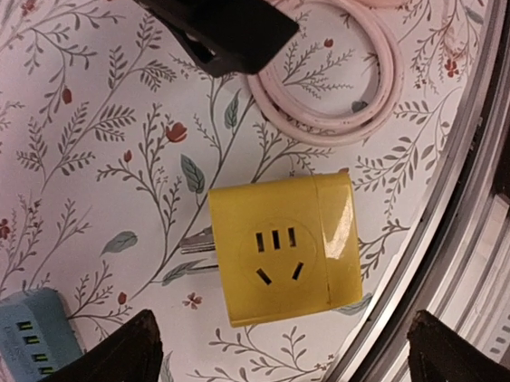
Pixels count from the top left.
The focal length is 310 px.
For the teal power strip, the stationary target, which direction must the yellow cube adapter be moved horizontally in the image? left
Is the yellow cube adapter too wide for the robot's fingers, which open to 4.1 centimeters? yes
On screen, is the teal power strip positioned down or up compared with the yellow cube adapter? down
